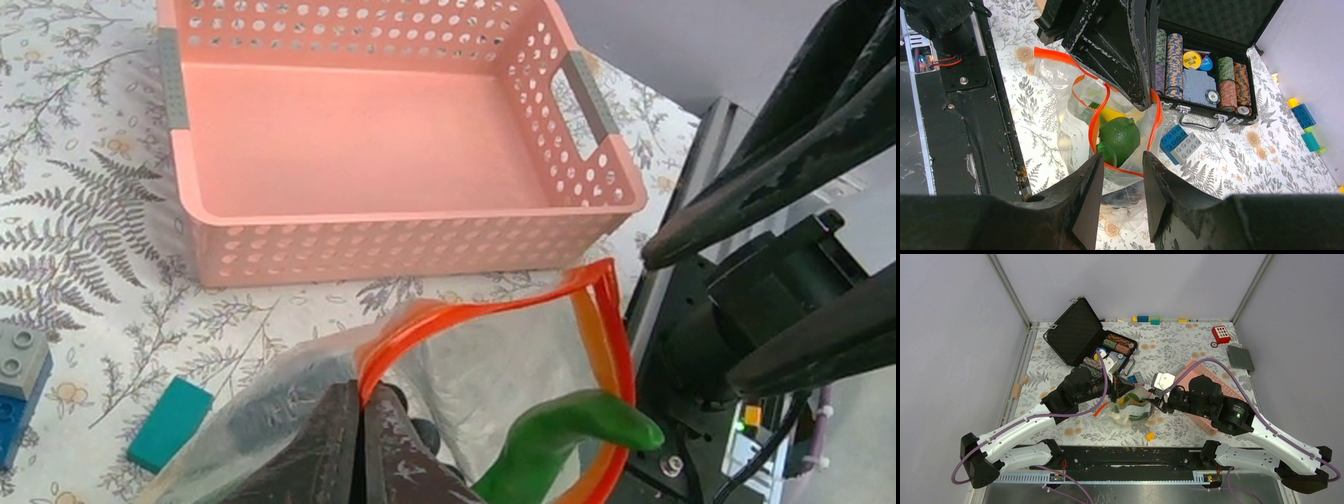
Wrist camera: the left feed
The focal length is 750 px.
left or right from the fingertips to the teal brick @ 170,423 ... Left
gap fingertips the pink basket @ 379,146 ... 0.427 m
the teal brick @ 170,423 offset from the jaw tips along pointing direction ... 0.127 m
